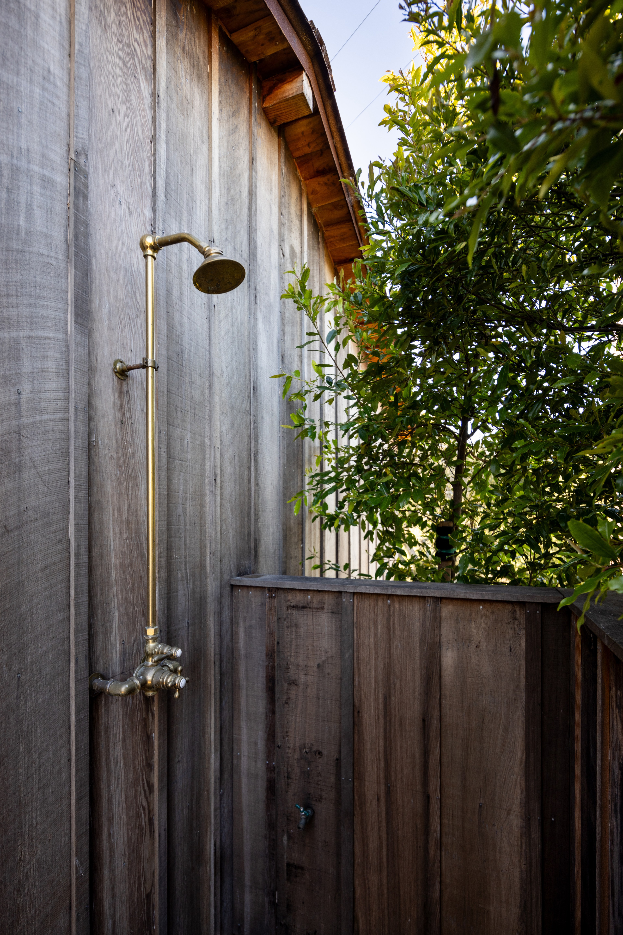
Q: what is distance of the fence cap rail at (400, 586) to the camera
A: approx. 162.2 centimeters
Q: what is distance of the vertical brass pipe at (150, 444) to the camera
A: approx. 137.1 centimeters
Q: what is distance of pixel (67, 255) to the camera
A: approx. 123.3 centimeters
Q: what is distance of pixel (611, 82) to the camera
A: approx. 53.7 centimeters
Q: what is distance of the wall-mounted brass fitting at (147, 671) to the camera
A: approx. 132.2 centimeters
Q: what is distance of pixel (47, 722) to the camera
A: approx. 116.6 centimeters
